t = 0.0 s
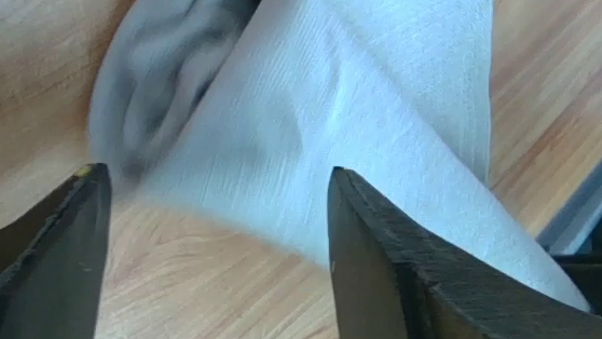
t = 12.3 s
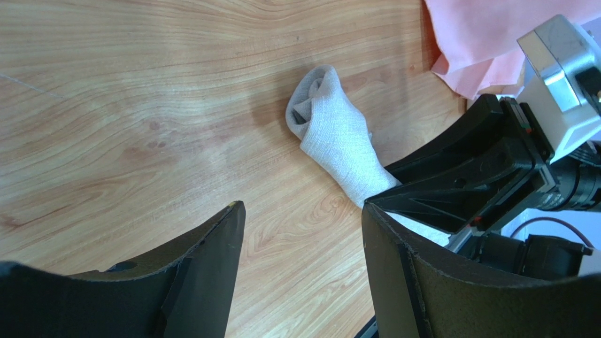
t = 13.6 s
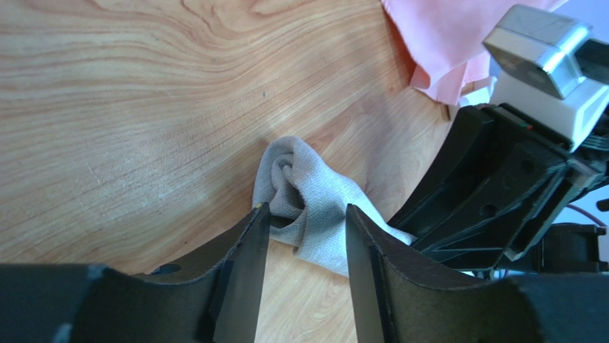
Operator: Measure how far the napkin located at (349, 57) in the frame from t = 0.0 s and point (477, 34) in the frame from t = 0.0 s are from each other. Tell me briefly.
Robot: It's about 92 mm.
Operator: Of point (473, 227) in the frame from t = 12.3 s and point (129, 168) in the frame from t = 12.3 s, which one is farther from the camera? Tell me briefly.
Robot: point (473, 227) in the frame from t = 12.3 s
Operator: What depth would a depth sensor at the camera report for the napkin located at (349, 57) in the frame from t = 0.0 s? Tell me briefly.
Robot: Around 213 mm.
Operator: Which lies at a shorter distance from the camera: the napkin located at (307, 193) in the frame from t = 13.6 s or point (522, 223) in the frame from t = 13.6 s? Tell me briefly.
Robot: Looks like the napkin located at (307, 193) in the frame from t = 13.6 s.
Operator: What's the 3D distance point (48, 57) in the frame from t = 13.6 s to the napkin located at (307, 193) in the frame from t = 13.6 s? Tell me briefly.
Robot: I get 113 mm.
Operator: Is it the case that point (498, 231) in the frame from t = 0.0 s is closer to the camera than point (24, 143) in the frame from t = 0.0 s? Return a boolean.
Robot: false
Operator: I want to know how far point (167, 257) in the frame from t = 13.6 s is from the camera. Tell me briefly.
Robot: Close to 139 mm.
